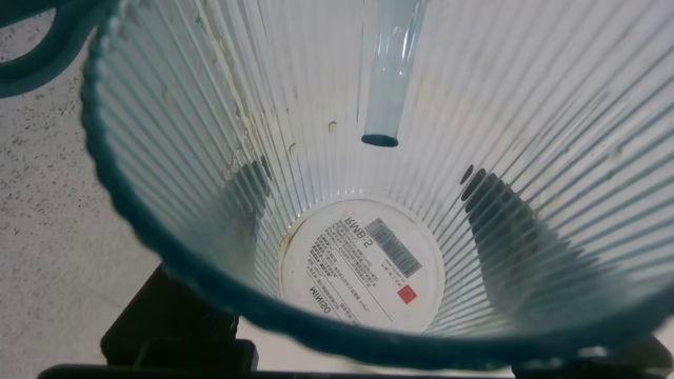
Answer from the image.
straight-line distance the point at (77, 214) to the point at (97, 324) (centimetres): 26.5
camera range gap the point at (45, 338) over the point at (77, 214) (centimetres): 6.7
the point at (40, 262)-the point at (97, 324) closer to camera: point at (40, 262)
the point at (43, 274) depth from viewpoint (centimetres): 30.4
